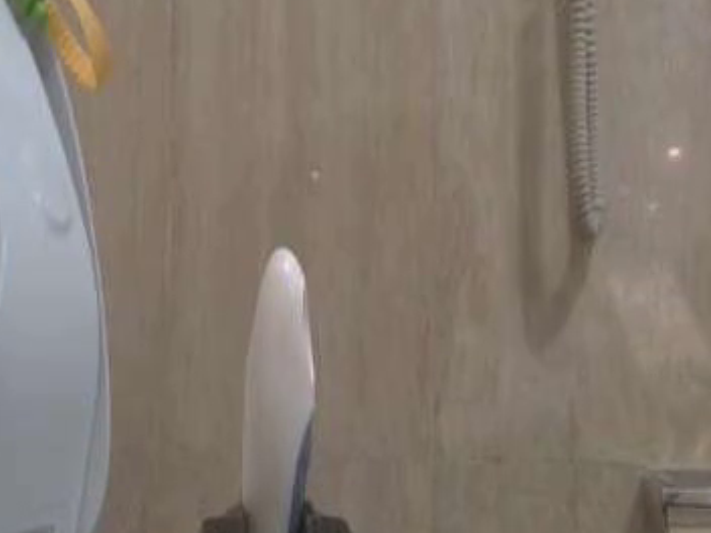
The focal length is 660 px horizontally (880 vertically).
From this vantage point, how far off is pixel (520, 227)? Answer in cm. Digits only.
66.4

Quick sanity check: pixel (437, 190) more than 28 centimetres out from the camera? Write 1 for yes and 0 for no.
1

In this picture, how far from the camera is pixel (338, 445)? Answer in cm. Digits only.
68.2

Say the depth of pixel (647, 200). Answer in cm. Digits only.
63.9

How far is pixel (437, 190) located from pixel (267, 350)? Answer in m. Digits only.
0.497

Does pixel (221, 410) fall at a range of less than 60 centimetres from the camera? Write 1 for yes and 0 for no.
0

